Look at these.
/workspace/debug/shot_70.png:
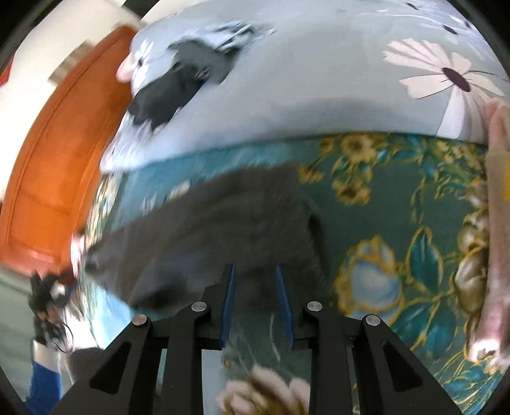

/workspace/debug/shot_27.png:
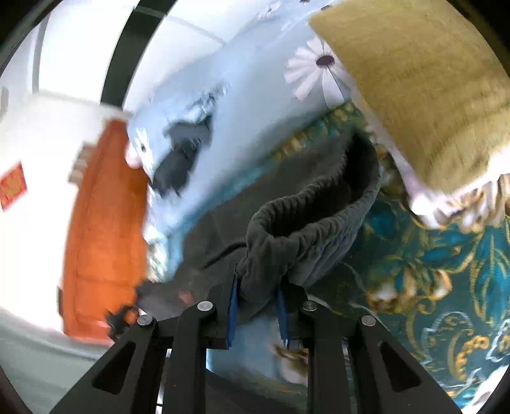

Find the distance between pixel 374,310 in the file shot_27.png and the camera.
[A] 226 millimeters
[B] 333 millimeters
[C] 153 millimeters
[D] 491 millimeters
[C]

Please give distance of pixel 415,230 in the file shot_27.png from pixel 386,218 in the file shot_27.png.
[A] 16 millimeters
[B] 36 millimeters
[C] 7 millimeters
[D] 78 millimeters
[B]

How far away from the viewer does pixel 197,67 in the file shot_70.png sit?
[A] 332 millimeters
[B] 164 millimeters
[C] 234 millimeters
[A]

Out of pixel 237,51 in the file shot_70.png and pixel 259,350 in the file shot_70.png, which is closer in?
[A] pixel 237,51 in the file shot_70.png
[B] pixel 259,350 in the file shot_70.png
[B]

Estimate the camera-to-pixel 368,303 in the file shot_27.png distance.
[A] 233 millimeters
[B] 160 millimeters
[B]

